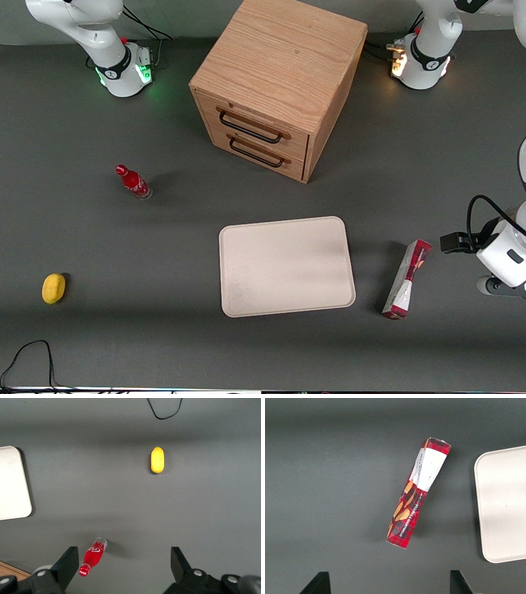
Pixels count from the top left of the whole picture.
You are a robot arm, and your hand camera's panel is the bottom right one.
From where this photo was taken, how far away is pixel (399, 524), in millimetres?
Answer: About 383 mm from the camera.
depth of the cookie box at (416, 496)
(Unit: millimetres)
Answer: I'd say 370 mm.
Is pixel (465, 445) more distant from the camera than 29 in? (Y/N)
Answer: N.
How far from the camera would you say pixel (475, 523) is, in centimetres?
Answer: 47.9 cm from the camera.
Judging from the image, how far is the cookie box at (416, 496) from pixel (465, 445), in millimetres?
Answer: My estimate is 183 mm.
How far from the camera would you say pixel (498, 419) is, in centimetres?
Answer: The depth is 44.2 cm.
